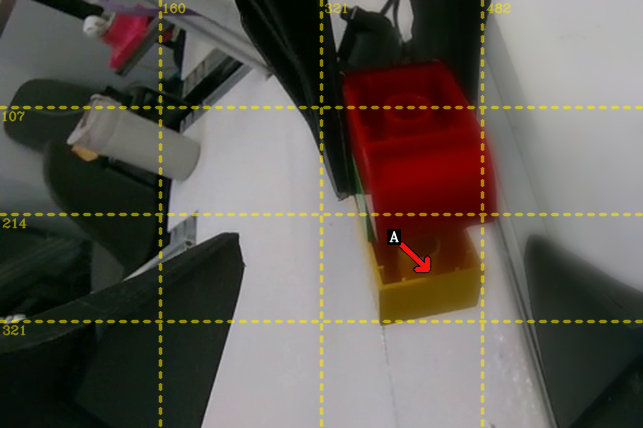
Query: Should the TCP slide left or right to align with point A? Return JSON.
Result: {"answer": "right"}
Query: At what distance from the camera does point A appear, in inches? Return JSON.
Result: {"answer_in": 6.1}
